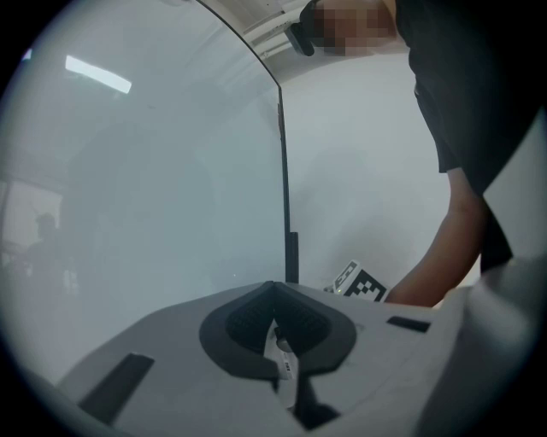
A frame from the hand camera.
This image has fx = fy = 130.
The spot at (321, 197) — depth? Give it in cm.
The depth of the spot at (321, 197) is 61.4 cm.
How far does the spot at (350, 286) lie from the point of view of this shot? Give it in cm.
The depth of the spot at (350, 286) is 15.9 cm.
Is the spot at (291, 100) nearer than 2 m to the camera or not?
Yes
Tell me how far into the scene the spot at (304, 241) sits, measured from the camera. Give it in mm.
The spot at (304, 241) appears at a camera distance of 613 mm.
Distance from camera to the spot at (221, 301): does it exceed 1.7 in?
Yes
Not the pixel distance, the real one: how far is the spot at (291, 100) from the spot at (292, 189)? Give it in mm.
A straight line from the spot at (291, 100) to the spot at (292, 189) would be 839 mm long.
